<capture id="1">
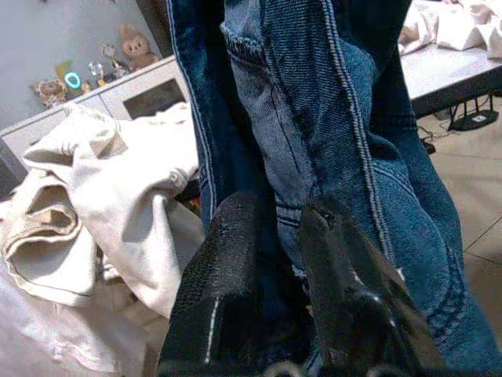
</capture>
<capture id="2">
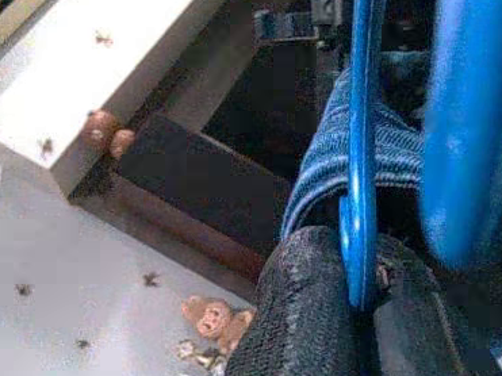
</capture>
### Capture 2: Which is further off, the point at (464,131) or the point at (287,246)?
the point at (287,246)

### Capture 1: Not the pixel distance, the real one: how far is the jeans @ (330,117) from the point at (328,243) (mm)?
46 mm

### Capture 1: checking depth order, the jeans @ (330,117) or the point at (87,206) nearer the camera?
the jeans @ (330,117)

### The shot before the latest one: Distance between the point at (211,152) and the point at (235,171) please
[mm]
17 mm

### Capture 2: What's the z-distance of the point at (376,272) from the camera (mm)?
71 mm

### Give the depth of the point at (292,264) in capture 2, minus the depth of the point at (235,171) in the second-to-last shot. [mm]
-101 mm

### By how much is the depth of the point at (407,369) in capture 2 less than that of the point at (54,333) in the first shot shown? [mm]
363 mm

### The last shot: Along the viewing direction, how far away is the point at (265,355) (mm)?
62 mm

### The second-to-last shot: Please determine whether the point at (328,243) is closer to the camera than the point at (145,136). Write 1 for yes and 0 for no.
1

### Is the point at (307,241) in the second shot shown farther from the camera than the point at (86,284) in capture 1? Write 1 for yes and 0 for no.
0

